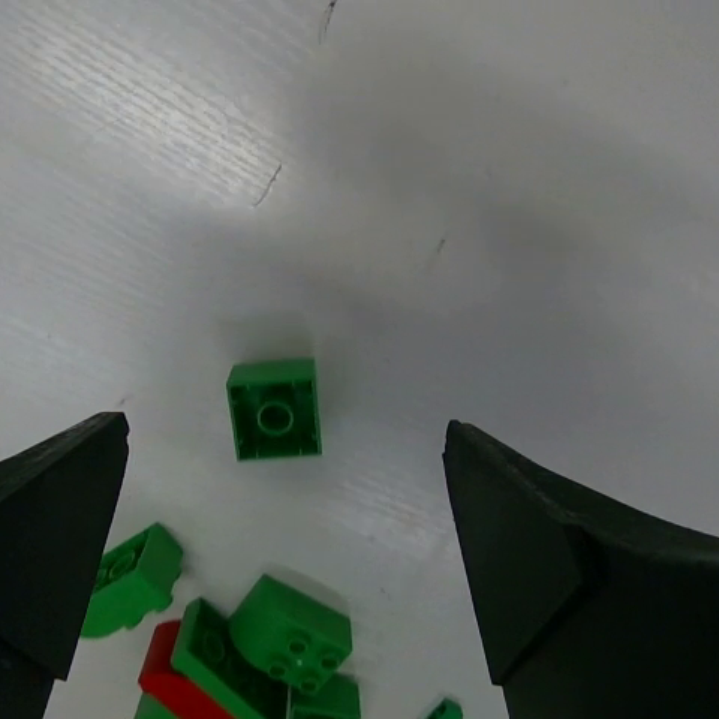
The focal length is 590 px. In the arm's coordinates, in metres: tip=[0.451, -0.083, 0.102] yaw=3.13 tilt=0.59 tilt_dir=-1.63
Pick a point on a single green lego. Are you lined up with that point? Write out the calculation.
Single green lego: pixel (273, 408)
Spot straight below the gripper: (284, 358)
Gap right in the picture ≈ -0.004 m
Gap up in the picture ≈ -0.019 m
Picture right, in the arm's axes = (cos(yaw), sin(yaw)) = (cos(3.13), sin(3.13)) = (-1.000, 0.012)
Picture up, in the arm's axes = (-sin(yaw), cos(yaw)) = (-0.012, -1.000)
Move = gap right × picture right + gap up × picture up = -0.004 × (-1.000, 0.012) + (-0.019) × (-0.012, -1.000) = (0.004, 0.019) m
Target = tip + move = (0.451, -0.083) + (0.004, 0.019) = (0.455, -0.064) m
Length of the move = √(0.004² + 0.019²) = 0.019 m
Lined up (within 0.02 m)? 0.019 < 0.02, so yes
